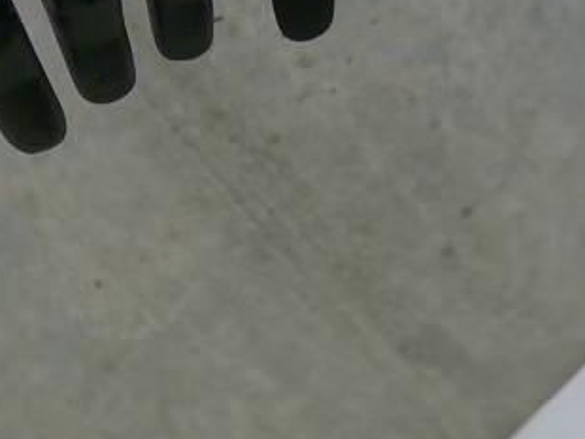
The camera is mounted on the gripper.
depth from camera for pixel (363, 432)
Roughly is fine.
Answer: 58 cm
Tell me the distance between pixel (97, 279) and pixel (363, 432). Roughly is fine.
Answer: 24 cm
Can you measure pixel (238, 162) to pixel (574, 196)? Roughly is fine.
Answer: 29 cm
